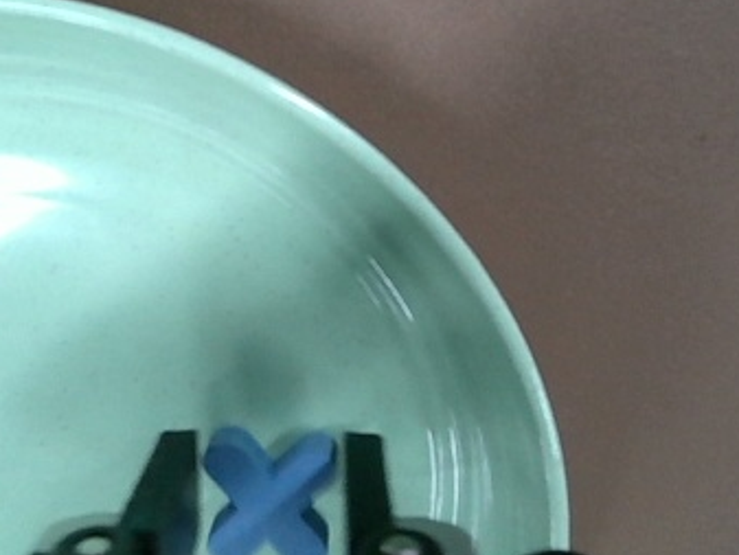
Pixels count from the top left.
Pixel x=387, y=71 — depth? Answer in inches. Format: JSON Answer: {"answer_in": 6.0}
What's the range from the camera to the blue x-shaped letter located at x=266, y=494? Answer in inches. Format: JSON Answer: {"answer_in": 6.3}
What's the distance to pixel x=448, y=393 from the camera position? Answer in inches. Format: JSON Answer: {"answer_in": 6.4}
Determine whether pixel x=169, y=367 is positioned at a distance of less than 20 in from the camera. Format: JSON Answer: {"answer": true}
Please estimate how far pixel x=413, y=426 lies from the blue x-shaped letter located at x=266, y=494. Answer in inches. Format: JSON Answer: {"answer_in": 1.2}
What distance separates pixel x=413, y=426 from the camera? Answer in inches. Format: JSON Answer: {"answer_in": 6.6}
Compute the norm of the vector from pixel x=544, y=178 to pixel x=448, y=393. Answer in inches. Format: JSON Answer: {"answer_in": 1.7}
